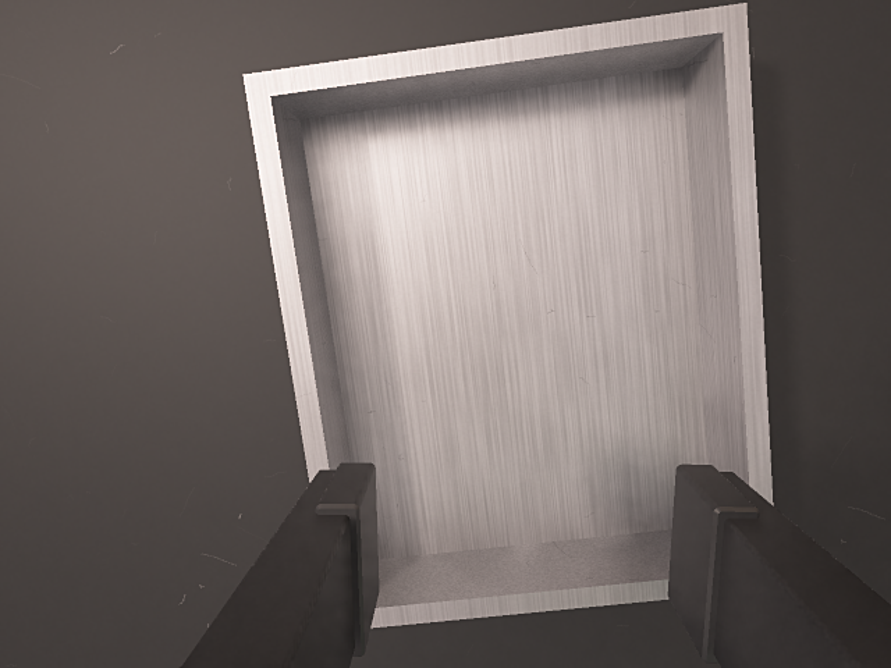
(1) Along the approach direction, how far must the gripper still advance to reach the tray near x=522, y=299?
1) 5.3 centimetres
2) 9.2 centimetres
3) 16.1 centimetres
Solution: 2
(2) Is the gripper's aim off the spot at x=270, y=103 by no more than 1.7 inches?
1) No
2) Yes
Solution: 1
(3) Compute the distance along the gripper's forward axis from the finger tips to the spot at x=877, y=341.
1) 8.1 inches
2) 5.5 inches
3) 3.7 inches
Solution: 3
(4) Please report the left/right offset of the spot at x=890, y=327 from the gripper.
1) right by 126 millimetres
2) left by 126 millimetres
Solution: 1
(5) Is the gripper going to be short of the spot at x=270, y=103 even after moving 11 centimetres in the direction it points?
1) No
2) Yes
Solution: 1
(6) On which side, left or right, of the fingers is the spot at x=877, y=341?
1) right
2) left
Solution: 1
